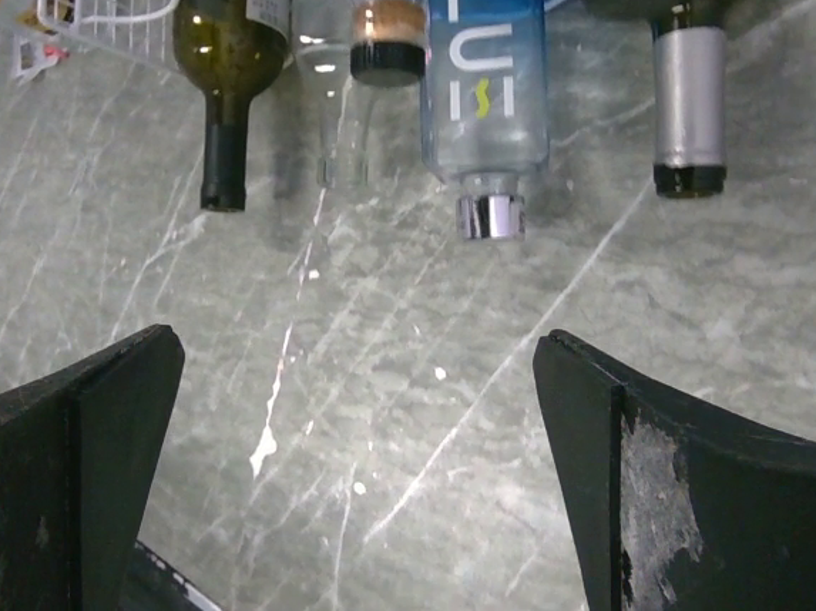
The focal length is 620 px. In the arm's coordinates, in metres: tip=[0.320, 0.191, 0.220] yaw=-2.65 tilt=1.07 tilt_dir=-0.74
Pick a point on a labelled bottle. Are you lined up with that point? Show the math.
Labelled bottle: pixel (483, 97)
Where the gripper would land, going straight down: (576, 336)
Gap right in the image ≈ -0.021 m
Gap up in the image ≈ 0.111 m
Image right, in the arm's axes = (cos(yaw), sin(yaw)) = (cos(-2.65), sin(-2.65)) = (-0.882, -0.472)
Image up, in the arm's axes = (-sin(yaw), cos(yaw)) = (0.472, -0.882)
Move = gap right × image right + gap up × image up = -0.021 × (-0.882, -0.472) + 0.111 × (0.472, -0.882) = (0.071, -0.088) m
Goal = tip + move = (0.320, 0.191) + (0.071, -0.088) = (0.391, 0.103) m
Distance to move = √(0.071² + (-0.088)²) = 0.113 m
Lined up (within 0.02 m)? 0.113 ≥ 0.02, so no
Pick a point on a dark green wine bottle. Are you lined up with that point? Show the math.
Dark green wine bottle: pixel (228, 23)
Where the gripper would land, going straight down: (576, 336)
Gap right in the image ≈ -0.187 m
Gap up in the image ≈ 0.192 m
Image right, in the arm's axes = (cos(yaw), sin(yaw)) = (cos(-2.65), sin(-2.65)) = (-0.882, -0.472)
Image up, in the arm's axes = (-sin(yaw), cos(yaw)) = (0.472, -0.882)
Move = gap right × image right + gap up × image up = -0.187 × (-0.882, -0.472) + 0.192 × (0.472, -0.882) = (0.256, -0.081) m
Goal = tip + move = (0.320, 0.191) + (0.256, -0.081) = (0.576, 0.110) m
Distance to move = √(0.256² + (-0.081)²) = 0.269 m
Lined up (within 0.02 m)? 0.269 ≥ 0.02, so no
